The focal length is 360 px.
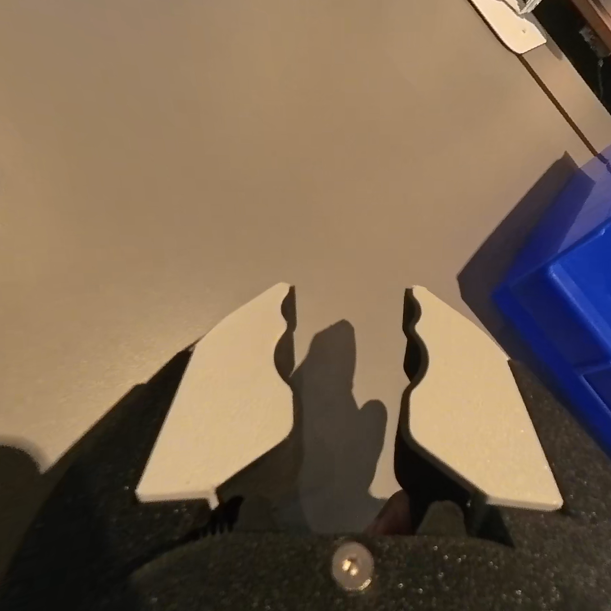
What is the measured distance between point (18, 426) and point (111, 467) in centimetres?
6.8

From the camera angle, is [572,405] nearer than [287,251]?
No

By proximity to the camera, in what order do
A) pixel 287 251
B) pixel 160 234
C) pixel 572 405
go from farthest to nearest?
pixel 572 405 → pixel 287 251 → pixel 160 234

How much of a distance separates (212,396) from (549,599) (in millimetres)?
66

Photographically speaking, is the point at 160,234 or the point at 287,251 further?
the point at 287,251

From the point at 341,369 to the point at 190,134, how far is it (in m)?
0.129

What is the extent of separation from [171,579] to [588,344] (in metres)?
0.212

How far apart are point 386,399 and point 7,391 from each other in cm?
13.5

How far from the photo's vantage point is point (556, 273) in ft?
0.563

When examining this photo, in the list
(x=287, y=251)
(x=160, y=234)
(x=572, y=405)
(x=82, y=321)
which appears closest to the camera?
(x=82, y=321)

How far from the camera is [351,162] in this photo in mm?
217

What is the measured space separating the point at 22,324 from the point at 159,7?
0.176m

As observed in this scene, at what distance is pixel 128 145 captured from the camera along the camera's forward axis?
0.538ft

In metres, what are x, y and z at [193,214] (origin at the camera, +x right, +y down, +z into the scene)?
(-0.047, -0.039, 0.164)

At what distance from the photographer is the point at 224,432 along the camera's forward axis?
0.238 ft

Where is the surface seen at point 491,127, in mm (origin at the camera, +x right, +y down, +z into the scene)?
(170, -162, 314)

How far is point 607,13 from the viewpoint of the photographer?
3.990ft

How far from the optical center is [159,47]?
19.0cm

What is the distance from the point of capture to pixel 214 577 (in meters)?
0.049

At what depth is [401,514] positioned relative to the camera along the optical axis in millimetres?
149

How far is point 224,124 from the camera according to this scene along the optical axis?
189mm

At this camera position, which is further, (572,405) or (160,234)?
(572,405)

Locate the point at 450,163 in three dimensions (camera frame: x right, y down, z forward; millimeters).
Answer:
(110, -107, 263)
